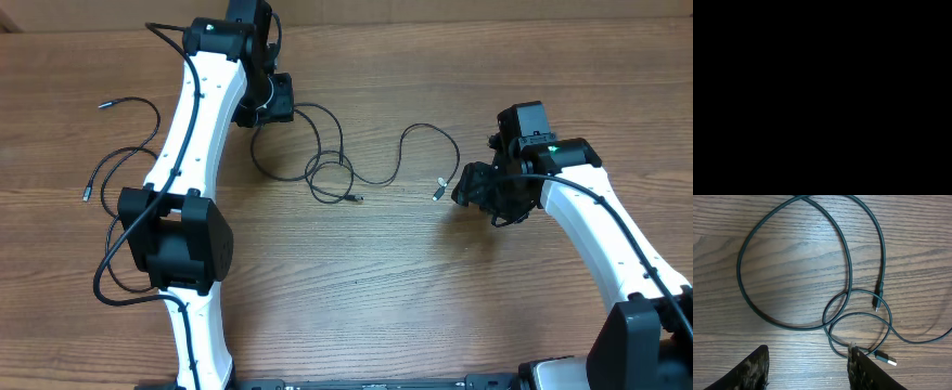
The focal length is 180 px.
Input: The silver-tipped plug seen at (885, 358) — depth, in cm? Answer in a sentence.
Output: The silver-tipped plug seen at (885, 358) sits about 27.4 cm away.
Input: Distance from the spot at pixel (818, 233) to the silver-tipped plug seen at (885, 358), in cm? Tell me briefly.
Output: About 20.9 cm, straight-line.
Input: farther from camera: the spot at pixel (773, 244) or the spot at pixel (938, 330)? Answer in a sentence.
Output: The farther one is the spot at pixel (938, 330).
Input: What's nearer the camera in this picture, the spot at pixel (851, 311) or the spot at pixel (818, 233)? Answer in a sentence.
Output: The closer one is the spot at pixel (818, 233).
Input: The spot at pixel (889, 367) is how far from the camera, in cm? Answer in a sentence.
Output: It's roughly 29.2 cm from the lens.
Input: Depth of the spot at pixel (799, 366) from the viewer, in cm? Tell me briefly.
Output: About 25.9 cm from the camera.
